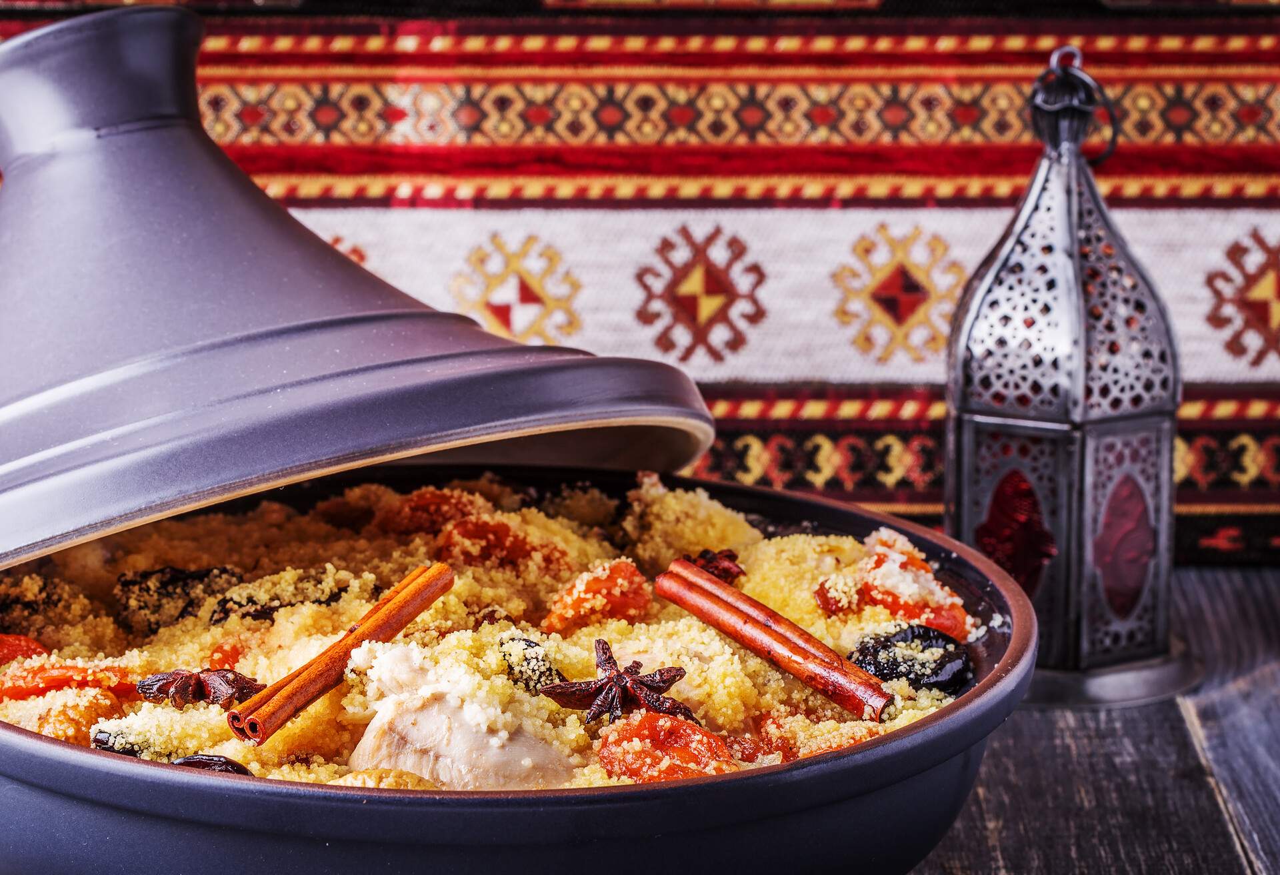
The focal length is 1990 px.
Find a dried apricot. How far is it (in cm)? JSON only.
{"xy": [662, 749], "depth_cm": 52.6}
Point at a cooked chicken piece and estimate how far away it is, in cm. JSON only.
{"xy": [449, 734], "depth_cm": 52.5}
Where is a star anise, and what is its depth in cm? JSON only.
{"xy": [620, 689], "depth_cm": 55.2}
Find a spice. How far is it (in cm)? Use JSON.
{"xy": [772, 638], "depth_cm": 59.0}
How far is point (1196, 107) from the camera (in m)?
1.04
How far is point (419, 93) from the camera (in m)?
1.06
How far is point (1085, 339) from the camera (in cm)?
82.7
